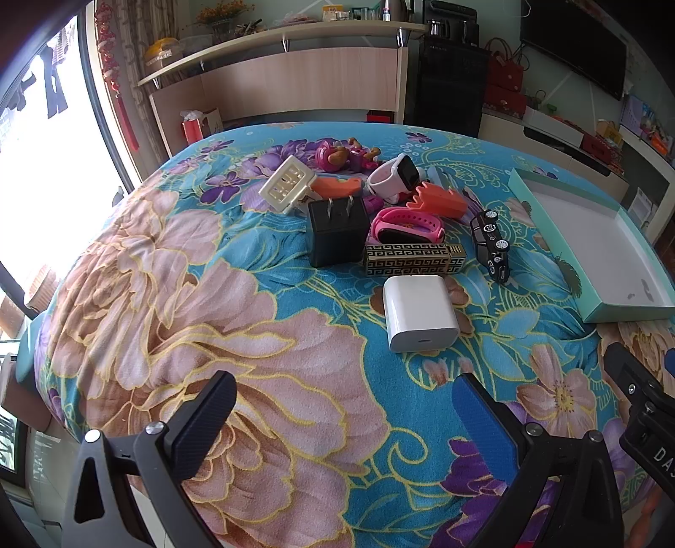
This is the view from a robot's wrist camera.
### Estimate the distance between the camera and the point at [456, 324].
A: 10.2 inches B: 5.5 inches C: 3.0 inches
B

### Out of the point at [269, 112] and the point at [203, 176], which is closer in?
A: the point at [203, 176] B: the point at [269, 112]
A

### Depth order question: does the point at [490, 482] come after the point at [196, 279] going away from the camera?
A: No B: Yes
A

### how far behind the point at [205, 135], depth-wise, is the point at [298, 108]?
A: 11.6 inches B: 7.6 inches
B

